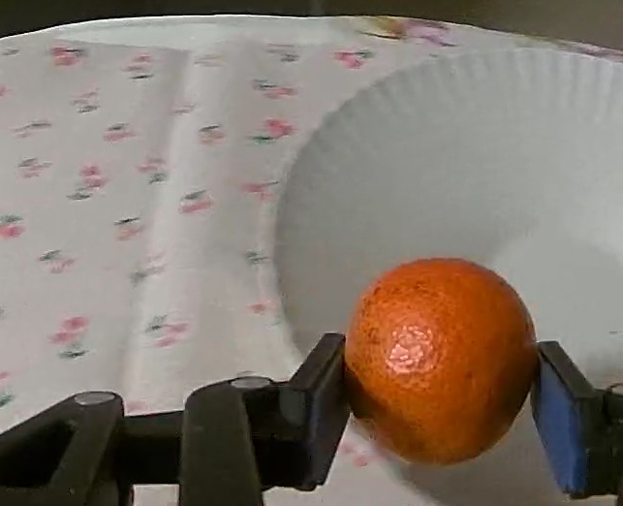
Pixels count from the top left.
So how far away from us is pixel (x=489, y=463) in this picture (inches)? Tell me briefly.
I'd say 7.2 inches.
Give me the range from the camera to pixel (x=159, y=12). Give it in inches. Tell me briefly.
Its depth is about 39.8 inches.
What distance separates pixel (x=482, y=419) from the camera (inches)? Tell me briefly.
4.8 inches or so.
Where along the depth axis is pixel (x=267, y=406), counting from the camera (inches)? Tell me briefly.
It's roughly 4.4 inches from the lens.
Depth estimate for pixel (x=131, y=247), please. Give it in inches. Tell me briefly.
Depth: 10.9 inches.
